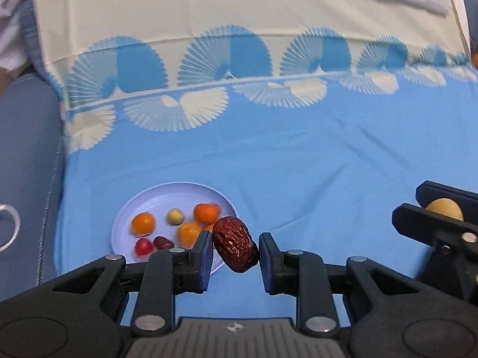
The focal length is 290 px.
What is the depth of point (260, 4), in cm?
71.1
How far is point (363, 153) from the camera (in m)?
0.582
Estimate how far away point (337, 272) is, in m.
0.092
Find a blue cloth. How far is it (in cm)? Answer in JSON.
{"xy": [15, 155], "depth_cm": 38.3}
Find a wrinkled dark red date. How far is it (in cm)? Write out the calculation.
Pixel: (233, 244)
Endpoints: (218, 252), (250, 235)
Size in pixels = √((250 - 218)² + (252 - 235)²) = 36 px
Physical size ≈ 1.8 cm
Depth = focal length × physical size / size in pixels = 290 × 1.8 / 36 = 14.5 cm
